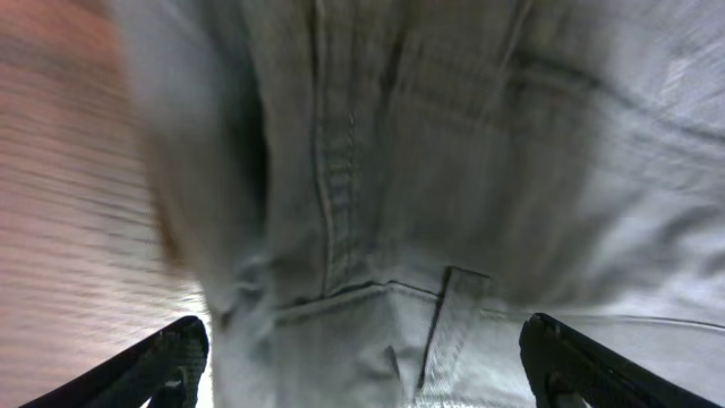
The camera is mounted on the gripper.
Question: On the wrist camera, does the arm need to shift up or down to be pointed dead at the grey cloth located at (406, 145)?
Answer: Up.

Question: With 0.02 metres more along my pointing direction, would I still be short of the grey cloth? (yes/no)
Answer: Yes

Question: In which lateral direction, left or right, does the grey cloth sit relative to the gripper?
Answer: Going by the photo, right.

